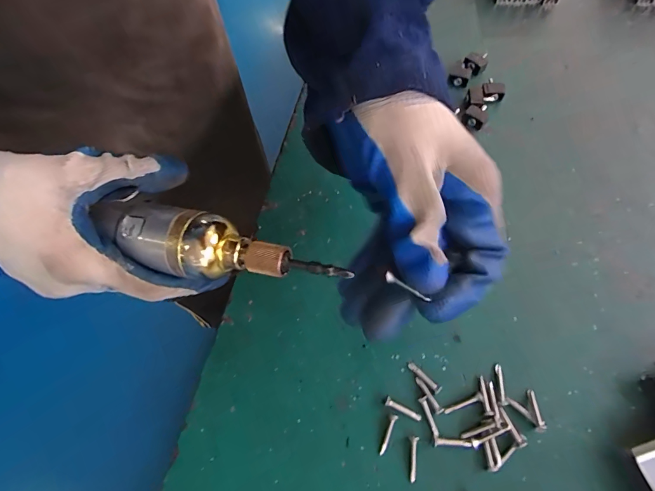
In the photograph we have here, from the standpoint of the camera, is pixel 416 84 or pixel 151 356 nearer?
pixel 416 84

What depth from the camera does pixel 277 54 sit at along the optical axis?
750 millimetres

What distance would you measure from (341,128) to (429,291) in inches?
3.75

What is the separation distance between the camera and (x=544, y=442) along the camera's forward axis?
9.24 inches

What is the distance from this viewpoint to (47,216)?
203mm

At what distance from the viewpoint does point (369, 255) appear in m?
0.223

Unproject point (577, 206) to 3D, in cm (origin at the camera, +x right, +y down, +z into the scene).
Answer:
(19.9, -3.1, 30.4)

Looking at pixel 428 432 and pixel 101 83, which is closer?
pixel 428 432

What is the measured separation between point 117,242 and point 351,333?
16.0 cm

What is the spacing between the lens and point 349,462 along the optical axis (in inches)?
9.22

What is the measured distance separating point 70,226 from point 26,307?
1.467 meters

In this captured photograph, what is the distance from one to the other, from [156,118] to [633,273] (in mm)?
493

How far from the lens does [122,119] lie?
439 millimetres

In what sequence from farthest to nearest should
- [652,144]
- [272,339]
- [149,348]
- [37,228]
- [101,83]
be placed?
1. [149,348]
2. [101,83]
3. [652,144]
4. [272,339]
5. [37,228]

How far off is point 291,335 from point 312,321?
0.057 ft

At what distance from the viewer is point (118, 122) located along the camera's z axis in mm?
442

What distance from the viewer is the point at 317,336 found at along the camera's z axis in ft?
0.875

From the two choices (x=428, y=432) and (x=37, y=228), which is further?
(x=428, y=432)

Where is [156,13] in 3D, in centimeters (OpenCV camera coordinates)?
(-16.5, -22.4, 36.8)

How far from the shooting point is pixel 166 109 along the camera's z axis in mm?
452

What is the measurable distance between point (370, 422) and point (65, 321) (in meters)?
1.660

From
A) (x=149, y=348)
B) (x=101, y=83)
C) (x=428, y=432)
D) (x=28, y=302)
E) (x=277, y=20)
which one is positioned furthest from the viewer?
(x=149, y=348)

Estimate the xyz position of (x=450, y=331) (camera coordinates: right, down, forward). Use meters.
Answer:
(0.086, 0.060, 0.264)
